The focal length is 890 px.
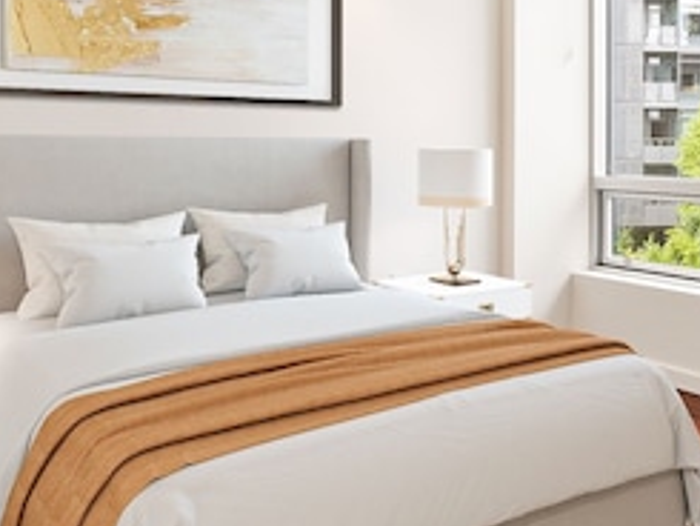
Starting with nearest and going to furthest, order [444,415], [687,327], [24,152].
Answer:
1. [444,415]
2. [24,152]
3. [687,327]

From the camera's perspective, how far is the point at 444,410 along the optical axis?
2.14 metres

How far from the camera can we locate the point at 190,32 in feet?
12.7

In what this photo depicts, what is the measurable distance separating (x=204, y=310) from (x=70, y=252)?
481 millimetres

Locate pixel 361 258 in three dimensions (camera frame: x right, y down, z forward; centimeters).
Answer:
(7, -3, 424)

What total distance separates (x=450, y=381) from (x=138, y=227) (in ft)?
5.46

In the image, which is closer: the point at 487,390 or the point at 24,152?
the point at 487,390

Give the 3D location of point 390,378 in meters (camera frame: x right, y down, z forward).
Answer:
(0.11, 0.28, 2.30)

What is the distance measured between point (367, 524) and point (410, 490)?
0.12 metres

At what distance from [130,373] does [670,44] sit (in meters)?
3.27

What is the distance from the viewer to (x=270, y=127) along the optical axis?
13.6ft

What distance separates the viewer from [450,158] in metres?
4.06

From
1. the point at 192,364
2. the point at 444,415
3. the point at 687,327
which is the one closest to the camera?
the point at 444,415

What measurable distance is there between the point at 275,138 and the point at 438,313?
137 cm

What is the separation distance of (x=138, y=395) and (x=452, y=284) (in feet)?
7.02

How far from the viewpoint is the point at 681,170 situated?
4407mm

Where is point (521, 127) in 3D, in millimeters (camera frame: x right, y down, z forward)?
(928, -730, 4700)

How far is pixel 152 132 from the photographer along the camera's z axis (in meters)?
3.88

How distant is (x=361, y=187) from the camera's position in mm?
4197

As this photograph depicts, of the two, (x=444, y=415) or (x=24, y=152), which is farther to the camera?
(x=24, y=152)

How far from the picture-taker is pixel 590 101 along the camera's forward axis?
16.1 ft

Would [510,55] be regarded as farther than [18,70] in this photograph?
Yes

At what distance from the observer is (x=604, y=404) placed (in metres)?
2.31
